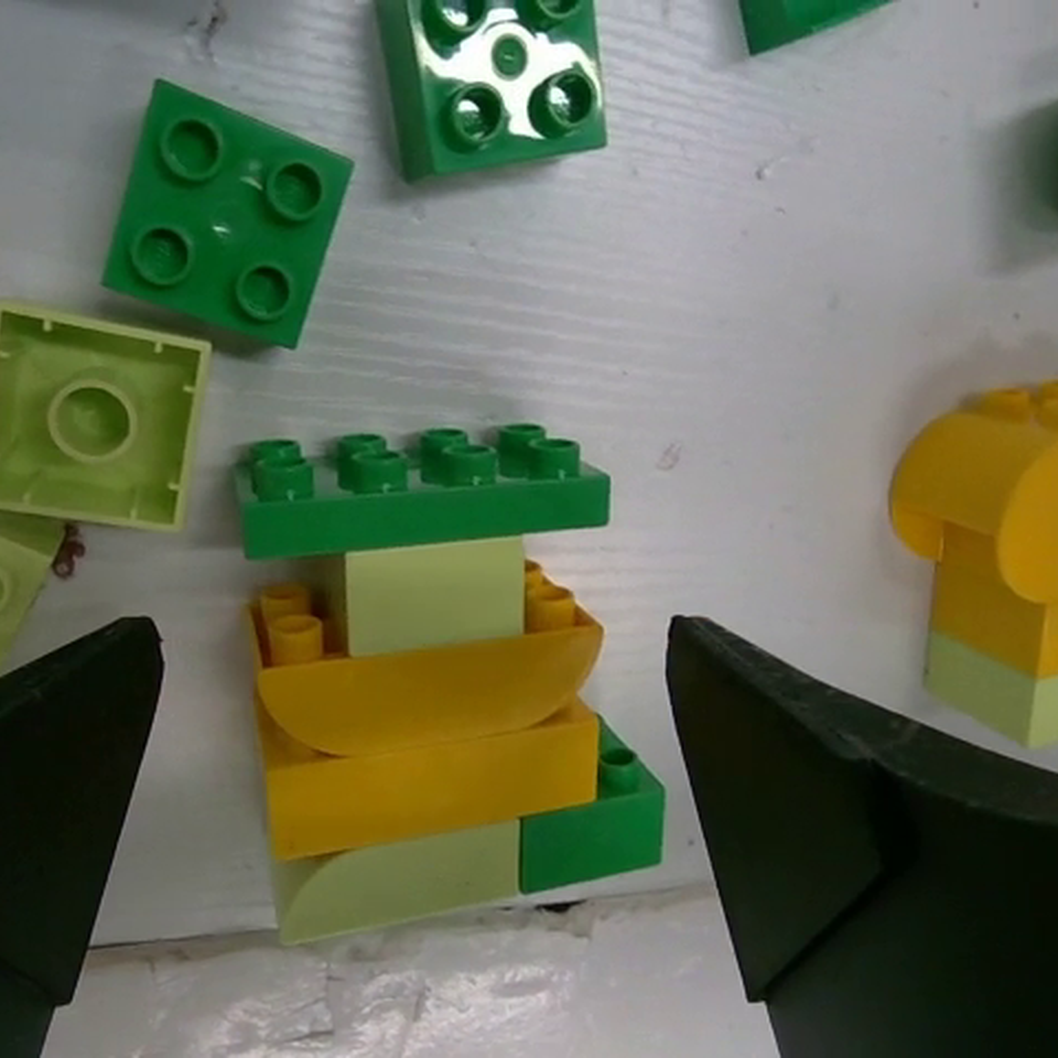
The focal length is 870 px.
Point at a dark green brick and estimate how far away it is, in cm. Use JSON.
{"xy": [230, 208], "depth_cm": 13.2}
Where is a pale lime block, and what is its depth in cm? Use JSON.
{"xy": [373, 887], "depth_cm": 16.3}
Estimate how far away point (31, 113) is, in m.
0.138
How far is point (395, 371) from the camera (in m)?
0.166
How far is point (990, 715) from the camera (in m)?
0.210
